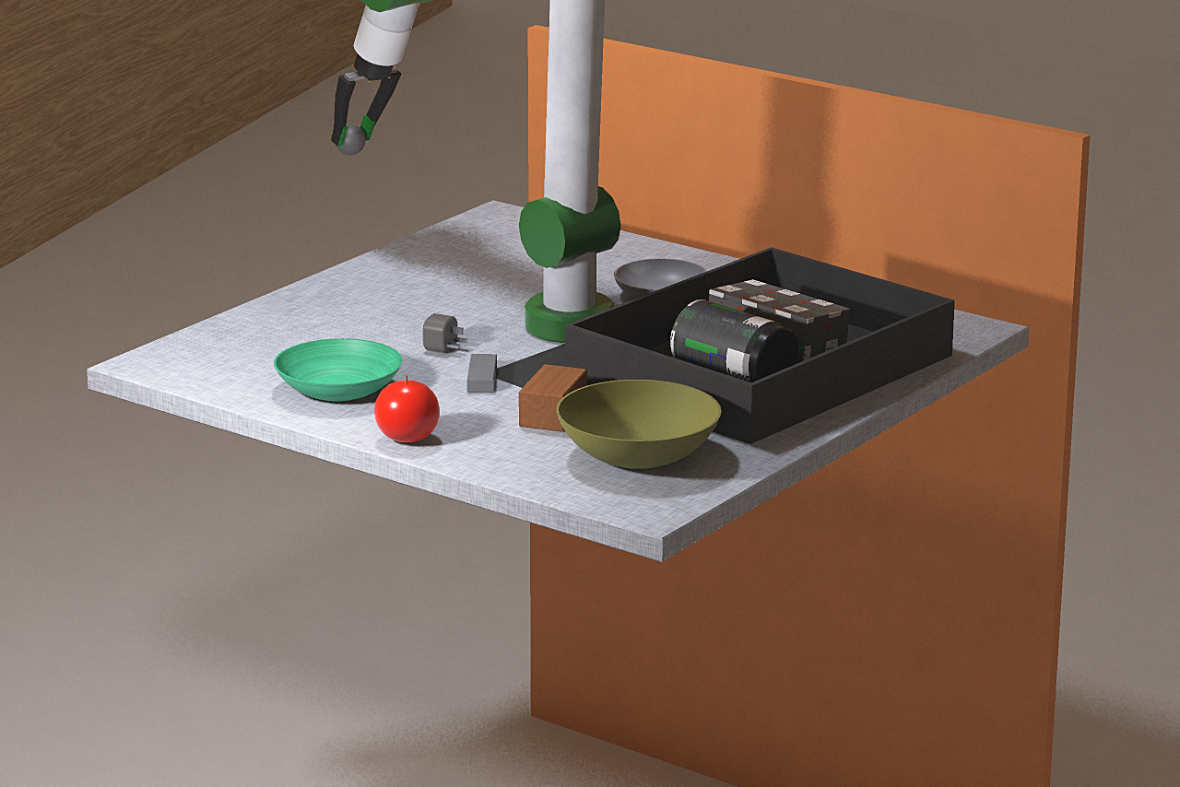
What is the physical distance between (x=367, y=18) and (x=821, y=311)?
2.480 ft

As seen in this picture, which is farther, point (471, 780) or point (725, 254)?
point (471, 780)

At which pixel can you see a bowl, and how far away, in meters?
(638, 421), 3.932 meters

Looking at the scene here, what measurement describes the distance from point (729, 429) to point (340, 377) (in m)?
0.511

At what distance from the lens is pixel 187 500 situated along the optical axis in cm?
594.7

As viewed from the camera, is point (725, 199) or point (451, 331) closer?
point (451, 331)

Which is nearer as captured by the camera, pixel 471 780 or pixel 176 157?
pixel 471 780

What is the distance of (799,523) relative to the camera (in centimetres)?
473.2

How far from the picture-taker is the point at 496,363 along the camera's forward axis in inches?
162.32

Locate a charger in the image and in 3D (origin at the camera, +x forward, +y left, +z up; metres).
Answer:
(442, 334), at (4.162, 0.187, 0.075)

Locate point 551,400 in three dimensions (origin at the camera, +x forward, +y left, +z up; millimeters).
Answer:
(3928, 46, -8)

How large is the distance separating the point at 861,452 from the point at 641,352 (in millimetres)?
727

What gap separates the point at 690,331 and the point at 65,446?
2399 millimetres

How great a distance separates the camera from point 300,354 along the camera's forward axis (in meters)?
4.099

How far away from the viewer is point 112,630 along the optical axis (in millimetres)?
5446

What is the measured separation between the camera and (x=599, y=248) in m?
4.216

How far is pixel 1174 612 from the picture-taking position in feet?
18.123

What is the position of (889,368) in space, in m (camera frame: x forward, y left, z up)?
(4.082, -0.371, 0.031)

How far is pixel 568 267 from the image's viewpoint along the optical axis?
4203mm
